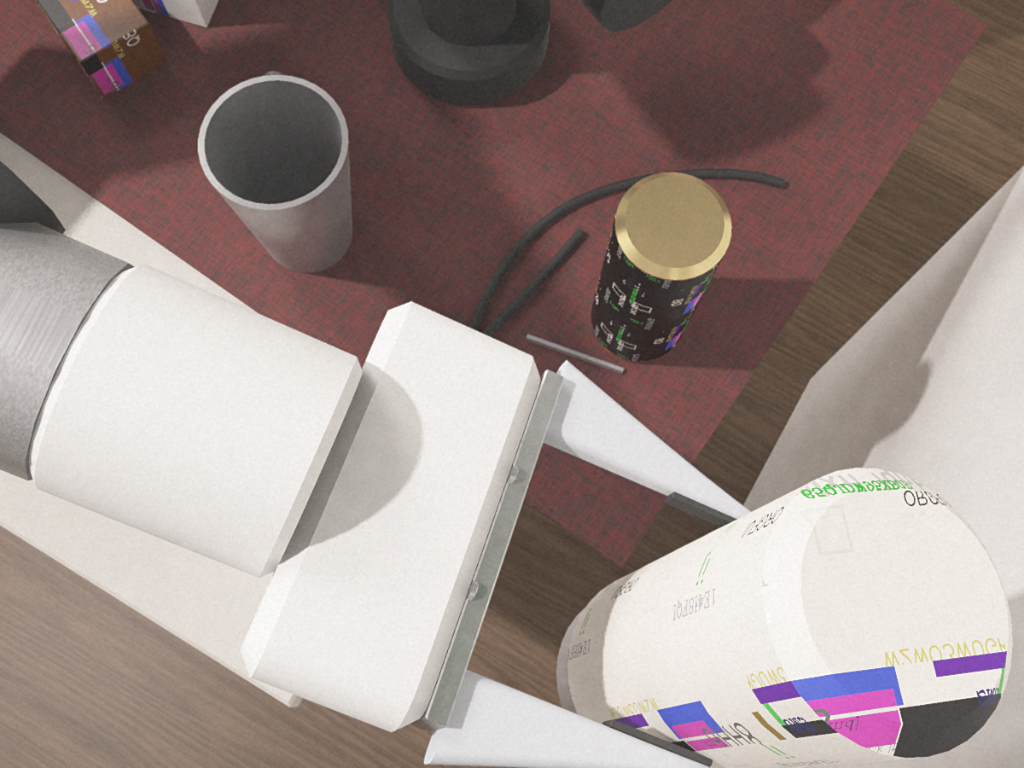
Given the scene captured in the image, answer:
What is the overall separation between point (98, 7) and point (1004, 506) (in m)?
0.54

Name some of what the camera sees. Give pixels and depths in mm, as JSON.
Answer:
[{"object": "cup", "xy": [282, 163], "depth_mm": 611}]

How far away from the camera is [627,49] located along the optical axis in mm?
677

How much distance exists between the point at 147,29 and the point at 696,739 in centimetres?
52.0

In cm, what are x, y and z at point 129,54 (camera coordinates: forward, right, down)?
(64.2, -22.1, -19.0)

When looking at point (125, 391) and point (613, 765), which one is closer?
point (125, 391)

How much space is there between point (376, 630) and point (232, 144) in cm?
36.3

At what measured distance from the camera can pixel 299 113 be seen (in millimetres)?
569

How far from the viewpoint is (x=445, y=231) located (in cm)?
64.2

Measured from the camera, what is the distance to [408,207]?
0.65 metres

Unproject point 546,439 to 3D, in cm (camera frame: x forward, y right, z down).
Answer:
(32.0, 1.0, 1.6)

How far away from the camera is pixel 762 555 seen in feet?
0.82

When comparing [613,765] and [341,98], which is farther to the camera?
[341,98]

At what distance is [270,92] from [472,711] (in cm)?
37.2

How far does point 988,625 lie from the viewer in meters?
0.25

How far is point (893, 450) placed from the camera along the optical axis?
711 millimetres

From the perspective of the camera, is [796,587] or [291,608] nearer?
[796,587]

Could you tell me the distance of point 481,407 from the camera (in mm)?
304
